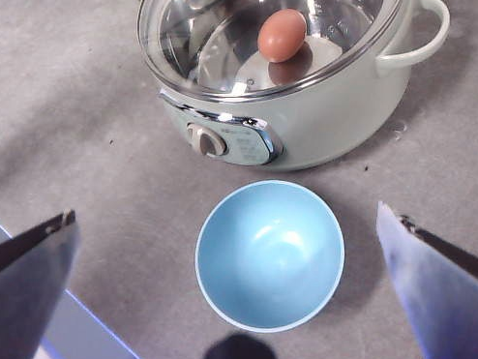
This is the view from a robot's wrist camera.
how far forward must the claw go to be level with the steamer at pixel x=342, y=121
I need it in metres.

0.224 m

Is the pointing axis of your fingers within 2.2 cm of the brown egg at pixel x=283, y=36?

Nope

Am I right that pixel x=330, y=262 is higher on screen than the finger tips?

Nope

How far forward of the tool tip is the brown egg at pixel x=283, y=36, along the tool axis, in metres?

0.310 m

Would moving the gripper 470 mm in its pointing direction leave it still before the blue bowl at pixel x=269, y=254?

Nope

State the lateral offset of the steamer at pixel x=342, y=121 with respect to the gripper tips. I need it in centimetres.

Right by 9.0 cm

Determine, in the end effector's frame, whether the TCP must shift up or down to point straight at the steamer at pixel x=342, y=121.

Down

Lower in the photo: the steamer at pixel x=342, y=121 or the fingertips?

The fingertips

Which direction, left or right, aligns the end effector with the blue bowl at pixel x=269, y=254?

Right

